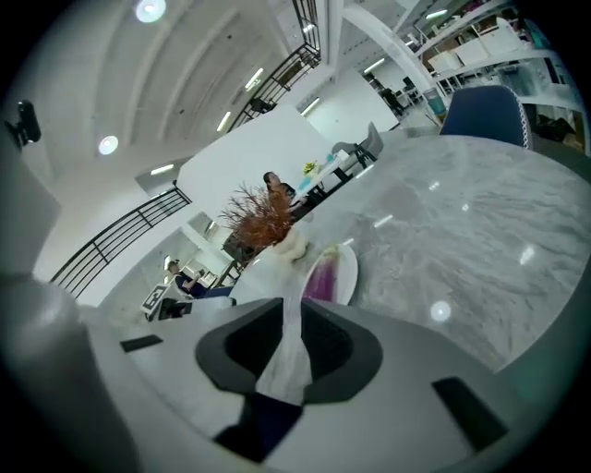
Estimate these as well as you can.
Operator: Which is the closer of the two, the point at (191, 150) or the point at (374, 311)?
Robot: the point at (374, 311)
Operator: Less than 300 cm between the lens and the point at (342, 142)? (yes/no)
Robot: yes
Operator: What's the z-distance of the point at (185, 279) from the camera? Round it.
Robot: 209 cm
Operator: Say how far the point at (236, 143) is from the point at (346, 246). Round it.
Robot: 368 cm
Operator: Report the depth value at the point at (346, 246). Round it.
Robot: 29 cm
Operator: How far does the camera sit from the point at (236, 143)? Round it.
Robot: 287 cm
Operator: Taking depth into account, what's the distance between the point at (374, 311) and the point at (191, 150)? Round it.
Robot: 822 cm
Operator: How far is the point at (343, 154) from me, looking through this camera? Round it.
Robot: 121 cm
